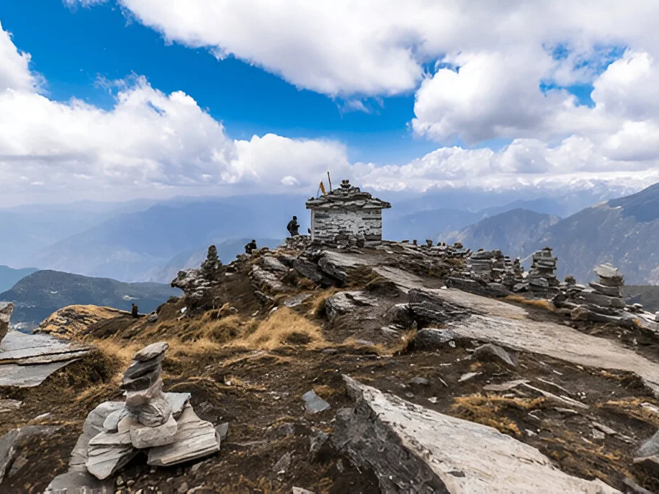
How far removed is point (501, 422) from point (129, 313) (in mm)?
35476

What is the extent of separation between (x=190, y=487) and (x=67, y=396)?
801cm

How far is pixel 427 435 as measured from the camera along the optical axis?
6033mm

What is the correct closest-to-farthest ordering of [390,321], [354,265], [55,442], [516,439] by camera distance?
[516,439]
[55,442]
[390,321]
[354,265]

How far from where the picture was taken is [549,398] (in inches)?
322

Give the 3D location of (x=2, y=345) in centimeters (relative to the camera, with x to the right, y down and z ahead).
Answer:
(-1298, 398, 1507)

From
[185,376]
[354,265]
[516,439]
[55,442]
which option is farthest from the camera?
[354,265]

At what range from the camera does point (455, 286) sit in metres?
19.6

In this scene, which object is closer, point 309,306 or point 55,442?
point 55,442

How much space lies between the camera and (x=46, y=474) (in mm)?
6859

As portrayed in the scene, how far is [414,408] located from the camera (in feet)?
23.9

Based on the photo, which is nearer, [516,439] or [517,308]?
[516,439]

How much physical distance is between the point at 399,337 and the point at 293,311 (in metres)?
7.74

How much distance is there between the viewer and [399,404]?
739cm

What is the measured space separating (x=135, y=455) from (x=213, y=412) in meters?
2.12

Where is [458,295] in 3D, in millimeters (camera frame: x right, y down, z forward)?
(6466, 2465, 17254)

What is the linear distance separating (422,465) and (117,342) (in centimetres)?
2402

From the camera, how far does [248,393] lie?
1005 centimetres

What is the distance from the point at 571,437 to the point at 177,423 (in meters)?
7.89

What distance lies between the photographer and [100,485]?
636 cm

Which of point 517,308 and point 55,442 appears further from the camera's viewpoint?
point 517,308

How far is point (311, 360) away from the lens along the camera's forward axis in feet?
41.1

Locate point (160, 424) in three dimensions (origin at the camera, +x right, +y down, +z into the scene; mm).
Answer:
(-3240, 3457, 7067)
